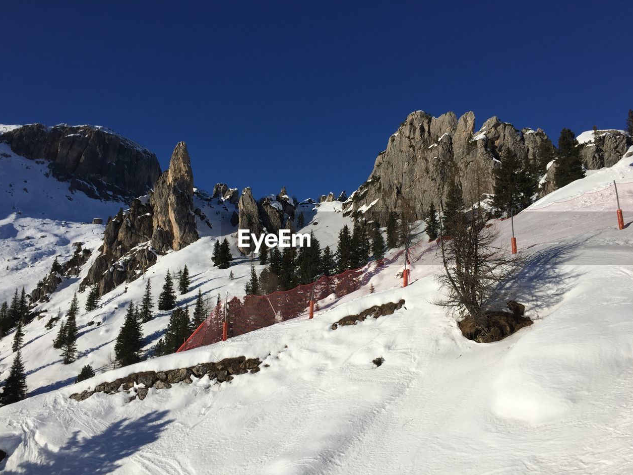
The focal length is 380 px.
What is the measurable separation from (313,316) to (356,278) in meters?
11.7

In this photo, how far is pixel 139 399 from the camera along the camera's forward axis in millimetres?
14327

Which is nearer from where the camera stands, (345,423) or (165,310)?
(345,423)

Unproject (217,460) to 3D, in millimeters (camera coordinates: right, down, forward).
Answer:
(-2637, 5966, 10050)

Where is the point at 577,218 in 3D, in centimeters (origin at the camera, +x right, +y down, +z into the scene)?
(1746, -128, 2508)

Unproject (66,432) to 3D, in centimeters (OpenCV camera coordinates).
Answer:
(-861, 673, 1293)

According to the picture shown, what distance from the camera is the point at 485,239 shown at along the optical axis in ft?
44.8

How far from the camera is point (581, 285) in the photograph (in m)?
12.3

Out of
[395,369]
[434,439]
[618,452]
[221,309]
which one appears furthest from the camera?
[221,309]

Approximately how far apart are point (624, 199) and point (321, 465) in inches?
1092

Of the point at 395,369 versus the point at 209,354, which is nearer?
the point at 395,369

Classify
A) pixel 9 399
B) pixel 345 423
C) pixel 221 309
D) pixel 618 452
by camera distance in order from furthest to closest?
1. pixel 9 399
2. pixel 221 309
3. pixel 345 423
4. pixel 618 452

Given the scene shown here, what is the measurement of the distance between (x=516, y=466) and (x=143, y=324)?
5846 cm

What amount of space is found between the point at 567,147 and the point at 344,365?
6782 cm

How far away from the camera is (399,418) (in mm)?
9454

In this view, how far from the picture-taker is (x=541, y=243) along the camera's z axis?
1948cm

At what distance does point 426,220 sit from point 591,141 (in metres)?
39.0

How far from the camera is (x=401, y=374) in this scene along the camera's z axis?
37.6ft

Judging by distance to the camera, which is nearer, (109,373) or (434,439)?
(434,439)

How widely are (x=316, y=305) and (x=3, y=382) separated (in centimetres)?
5476

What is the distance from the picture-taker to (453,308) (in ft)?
44.7

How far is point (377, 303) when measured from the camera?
1590 cm

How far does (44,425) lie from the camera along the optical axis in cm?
1336
